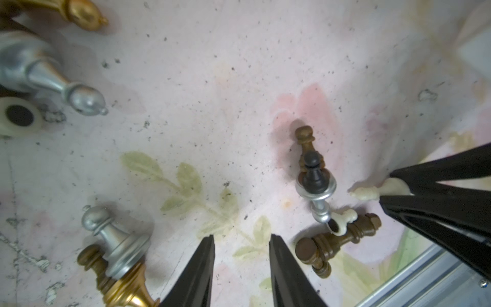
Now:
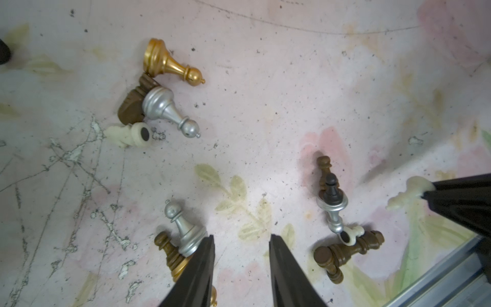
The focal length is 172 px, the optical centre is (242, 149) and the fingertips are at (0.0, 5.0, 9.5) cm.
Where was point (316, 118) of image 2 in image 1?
[293, 72]
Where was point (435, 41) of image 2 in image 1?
out of view
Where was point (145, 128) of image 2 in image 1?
[20, 107]
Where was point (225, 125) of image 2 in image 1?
[156, 92]
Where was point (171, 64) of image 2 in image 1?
out of view
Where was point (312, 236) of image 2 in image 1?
[292, 227]
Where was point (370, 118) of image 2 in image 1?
[369, 68]
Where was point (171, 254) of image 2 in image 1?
[101, 274]
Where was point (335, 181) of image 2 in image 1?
[318, 161]
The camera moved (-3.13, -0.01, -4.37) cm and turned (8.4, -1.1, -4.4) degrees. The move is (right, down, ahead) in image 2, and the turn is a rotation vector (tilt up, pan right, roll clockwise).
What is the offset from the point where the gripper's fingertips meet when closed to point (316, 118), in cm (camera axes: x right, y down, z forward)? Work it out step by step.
Same point in image 1: (293, 72)
Lens distortion: small
Without the rotation = (293, 72) rotated by (-8.4, 1.1, 4.4) degrees = (299, 104)
Disparity in x = 299 − 316 = -17 px
Pixels from centre = 299 − 242 = 57 px
Depth = (focal length × move right − pixels from centre × move ahead) / disparity = (172 × (-3.13) − 57 × (-4.37)) / (-17) = (-538.36 − (-249.09)) / (-17) = -289.27 / (-17) = 17.0 cm
Right of the camera ≈ 7.4 cm
Down from the camera ≈ -2.9 cm
Offset = (right, down, depth) − fingertips = (7.4, -2.9, 17.0) − (0.0, 5.0, 9.5) = (7.4, -7.9, 7.5) cm
Is that point where the fingertips would close? no
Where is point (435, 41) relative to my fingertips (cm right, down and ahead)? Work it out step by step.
Same point in image 1: out of view, so can't triangulate
Estimated depth ≈ 17.1 cm
Right of the camera ≈ 19.3 cm
Down from the camera ≈ -10.1 cm
Offset = (right, down, depth) − fingertips = (19.3, -10.1, 17.1) − (0.0, 5.0, 9.5) = (19.3, -15.1, 7.6) cm
Is that point where the fingertips would close? no
